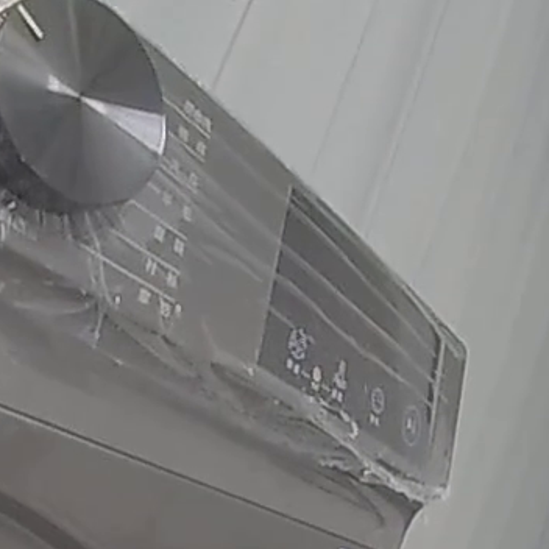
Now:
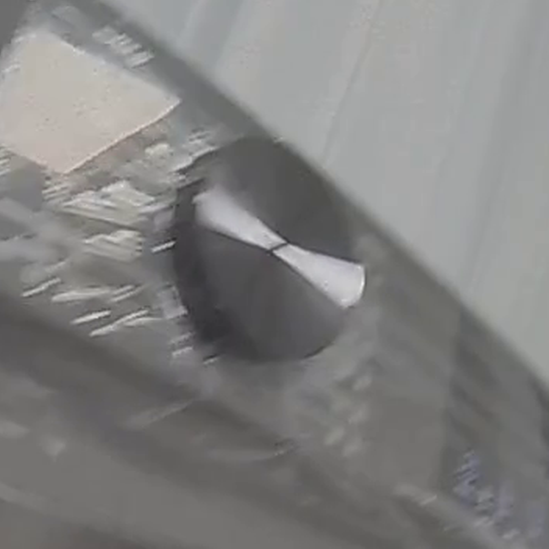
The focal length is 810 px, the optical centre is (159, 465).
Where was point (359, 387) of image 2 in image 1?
[174, 250]
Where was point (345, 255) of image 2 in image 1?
[152, 108]
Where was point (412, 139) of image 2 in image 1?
[310, 63]
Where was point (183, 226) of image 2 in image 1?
out of view
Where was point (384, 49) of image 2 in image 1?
out of view
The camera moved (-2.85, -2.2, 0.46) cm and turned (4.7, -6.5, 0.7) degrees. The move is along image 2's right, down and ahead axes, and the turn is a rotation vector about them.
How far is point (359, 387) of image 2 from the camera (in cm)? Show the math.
Same point in image 1: (174, 250)
Lens distortion: small
Without the rotation = (174, 250) rotated by (-4.7, 6.5, -0.7) degrees = (263, 318)
Disparity in x = 263 - 359 = -96 px
Pixels from centre = 263 - 159 = 104 px
Depth = (focal length × move right - pixels from centre × move ahead) / disparity = (810 × (-2.85) - 104 × 0.46) / (-96) = (-2308.5 - 47.84) / (-96) = -2356.34 / (-96) = 24.5 cm
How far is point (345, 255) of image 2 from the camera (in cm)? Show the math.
Same point in image 1: (152, 108)
Lens distortion: too large to triangulate
Estimated depth ≈ 22.2 cm
